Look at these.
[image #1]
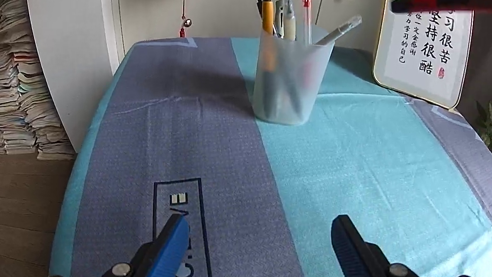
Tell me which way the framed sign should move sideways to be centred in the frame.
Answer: Left
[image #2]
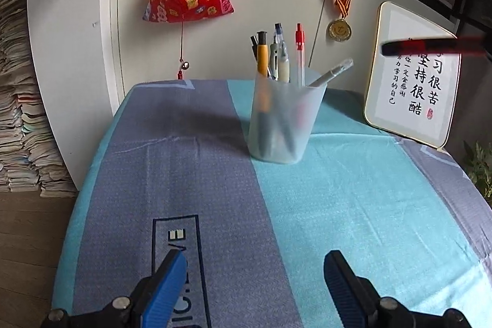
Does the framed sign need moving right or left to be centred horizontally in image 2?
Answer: Left
